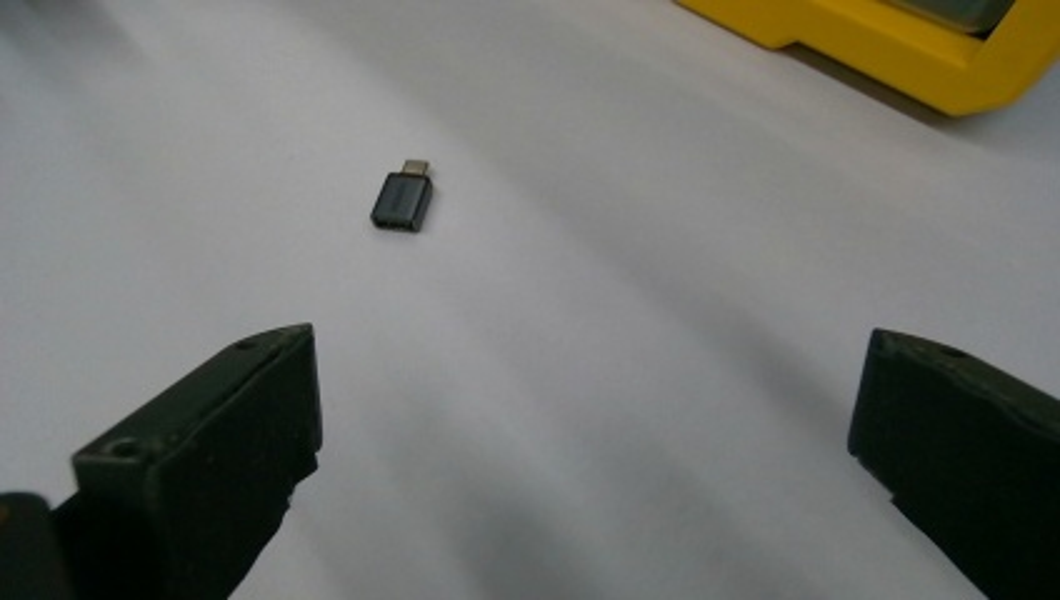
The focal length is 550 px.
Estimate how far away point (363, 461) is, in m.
0.133
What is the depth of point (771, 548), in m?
0.120
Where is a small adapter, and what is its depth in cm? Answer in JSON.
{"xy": [398, 211], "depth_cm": 16.5}
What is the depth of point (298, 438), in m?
0.078
